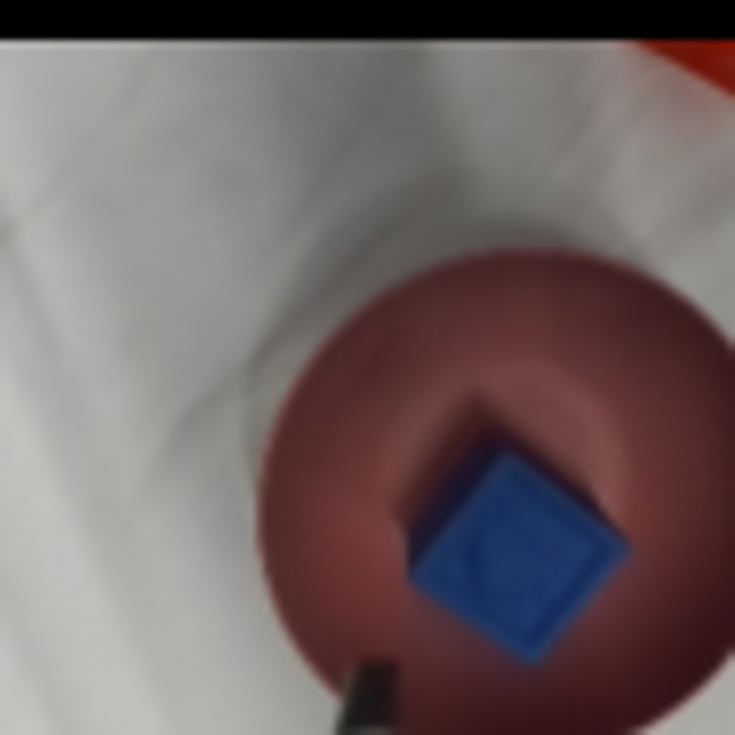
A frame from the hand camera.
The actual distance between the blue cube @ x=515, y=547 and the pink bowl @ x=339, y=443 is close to 7.5 cm.
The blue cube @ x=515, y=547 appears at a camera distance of 32.1 cm.
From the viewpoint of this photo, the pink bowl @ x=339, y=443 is 35.1 cm away.
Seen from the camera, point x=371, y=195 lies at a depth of 36.0 cm.
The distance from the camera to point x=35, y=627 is 38.1 cm.
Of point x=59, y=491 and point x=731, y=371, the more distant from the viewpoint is point x=59, y=491.
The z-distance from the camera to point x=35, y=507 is 37.5 cm.
